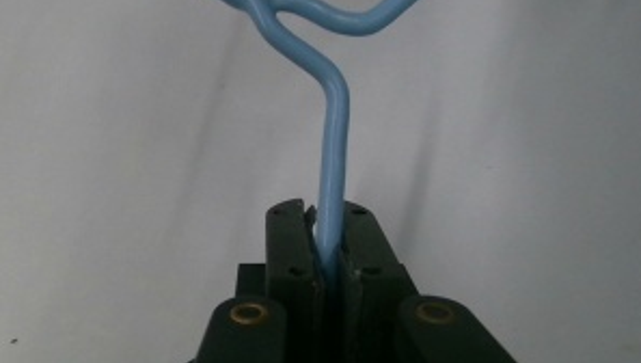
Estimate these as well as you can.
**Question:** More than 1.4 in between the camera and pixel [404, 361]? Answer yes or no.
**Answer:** Yes.

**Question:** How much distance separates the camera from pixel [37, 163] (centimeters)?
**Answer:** It's 16.4 cm away.

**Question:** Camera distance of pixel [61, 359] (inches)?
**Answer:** I'd say 5.5 in.

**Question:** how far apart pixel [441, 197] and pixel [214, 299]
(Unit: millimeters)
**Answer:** About 71 mm, straight-line.

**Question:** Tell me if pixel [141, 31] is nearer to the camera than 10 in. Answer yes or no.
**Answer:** Yes.

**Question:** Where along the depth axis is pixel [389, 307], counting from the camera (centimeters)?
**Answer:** It's 7.7 cm away.

